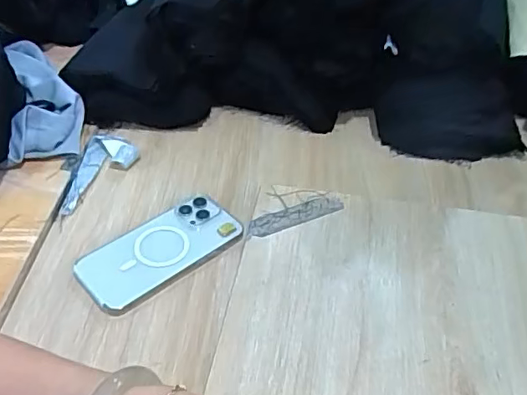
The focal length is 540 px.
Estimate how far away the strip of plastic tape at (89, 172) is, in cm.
62.4
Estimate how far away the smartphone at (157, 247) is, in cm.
54.0
